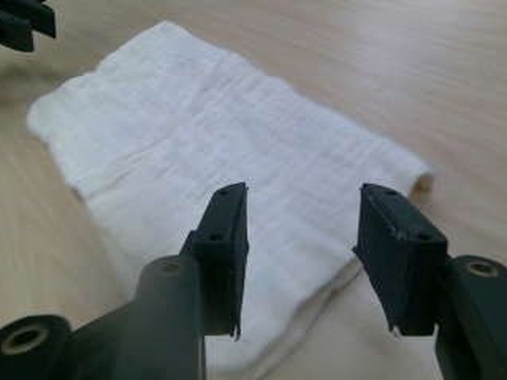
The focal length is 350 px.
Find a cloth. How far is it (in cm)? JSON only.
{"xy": [200, 149], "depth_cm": 21.6}
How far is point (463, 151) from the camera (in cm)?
16.9
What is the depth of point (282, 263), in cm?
15.6
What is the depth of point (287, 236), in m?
0.164
